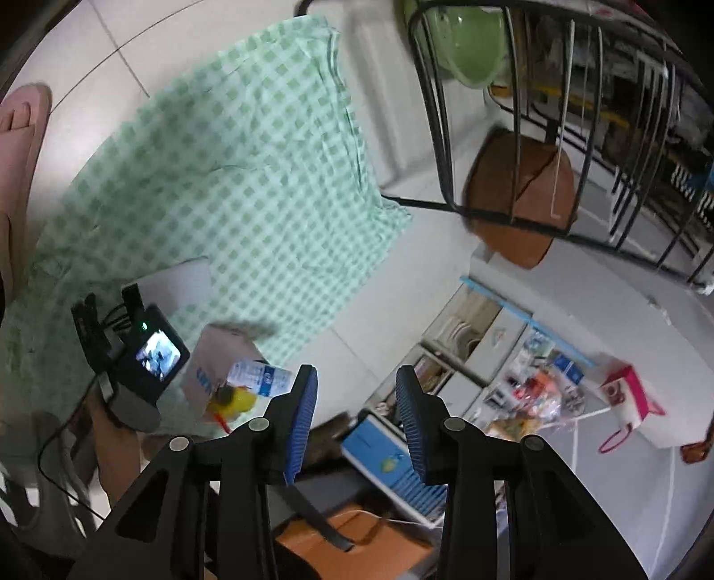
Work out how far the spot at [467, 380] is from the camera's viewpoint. I'd estimate 121.6 cm.
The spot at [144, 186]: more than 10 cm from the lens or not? yes
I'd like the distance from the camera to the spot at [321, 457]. Roughly 112.3 cm from the viewpoint.
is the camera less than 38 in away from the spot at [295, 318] yes
